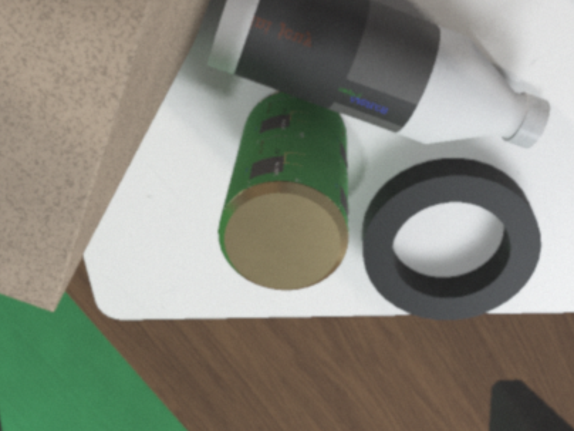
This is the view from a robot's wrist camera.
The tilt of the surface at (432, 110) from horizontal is 4 deg.
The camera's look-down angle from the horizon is 57 deg.
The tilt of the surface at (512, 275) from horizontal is 1 deg.
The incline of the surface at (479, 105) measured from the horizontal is 31 deg.
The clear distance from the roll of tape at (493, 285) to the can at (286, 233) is 0.034 m.
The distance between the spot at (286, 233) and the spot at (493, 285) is 0.193 m.
